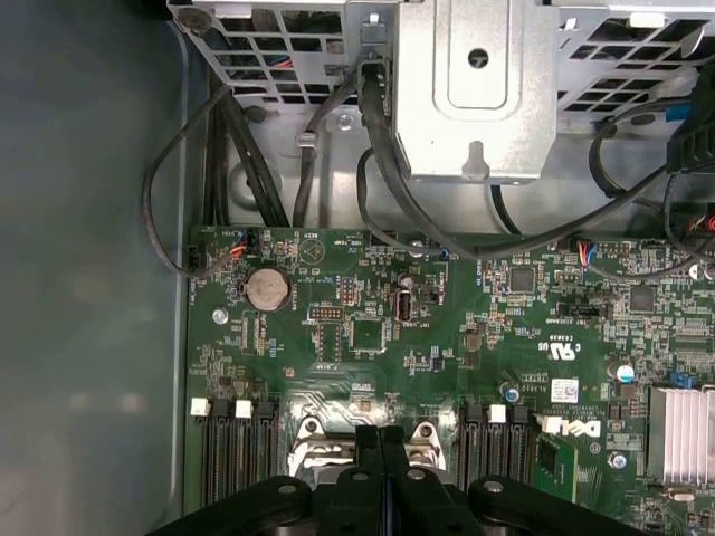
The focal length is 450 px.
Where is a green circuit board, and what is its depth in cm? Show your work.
Pixel: (383, 335)
Opposite edges: (187, 366), (649, 388)
Apparent span = sqrt((649 - 187)^2 + (388 - 366)^2) = 463 px
Real span ≈ 22.5 cm
Depth = focal length * real span / apparent span = 450 * 22.5 / 463 = 21.9 cm
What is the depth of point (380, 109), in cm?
14.6
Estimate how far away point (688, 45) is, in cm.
14.8
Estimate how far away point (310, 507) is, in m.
0.11
